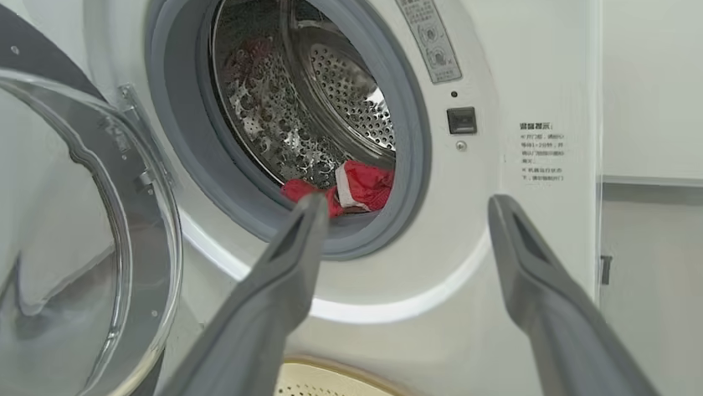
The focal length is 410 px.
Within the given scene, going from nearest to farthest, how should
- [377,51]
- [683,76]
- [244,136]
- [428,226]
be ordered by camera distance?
1. [377,51]
2. [428,226]
3. [244,136]
4. [683,76]

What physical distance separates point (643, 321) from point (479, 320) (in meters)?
0.40

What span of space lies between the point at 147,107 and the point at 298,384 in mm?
381

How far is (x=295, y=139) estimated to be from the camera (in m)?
0.69

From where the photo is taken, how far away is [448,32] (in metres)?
0.25

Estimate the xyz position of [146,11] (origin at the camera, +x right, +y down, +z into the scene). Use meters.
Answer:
(-0.189, -0.172, 0.383)

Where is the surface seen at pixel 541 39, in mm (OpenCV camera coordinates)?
(105, -88, 215)

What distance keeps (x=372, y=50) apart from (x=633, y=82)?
626 millimetres

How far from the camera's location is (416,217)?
358 mm

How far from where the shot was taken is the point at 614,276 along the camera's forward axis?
2.193 ft

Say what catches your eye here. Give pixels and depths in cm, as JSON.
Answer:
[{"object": "steel drum", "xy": [291, 102], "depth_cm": 70.4}]

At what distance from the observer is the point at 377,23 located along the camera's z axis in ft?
0.90

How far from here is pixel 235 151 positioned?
510mm

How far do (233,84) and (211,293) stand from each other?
0.900 ft

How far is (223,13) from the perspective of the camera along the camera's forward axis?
447 mm

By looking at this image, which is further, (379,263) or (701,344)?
(701,344)

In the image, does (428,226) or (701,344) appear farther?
(701,344)

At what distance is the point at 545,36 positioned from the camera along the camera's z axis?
213mm
